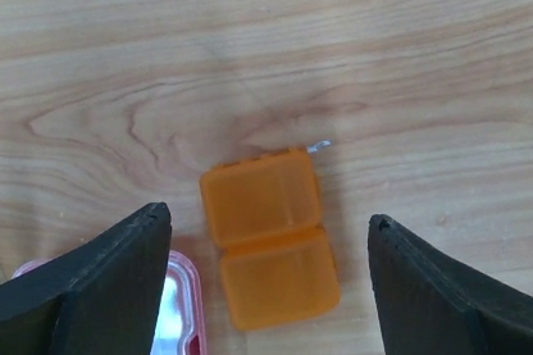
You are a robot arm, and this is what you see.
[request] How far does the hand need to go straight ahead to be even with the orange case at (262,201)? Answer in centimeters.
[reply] 1.4 centimeters
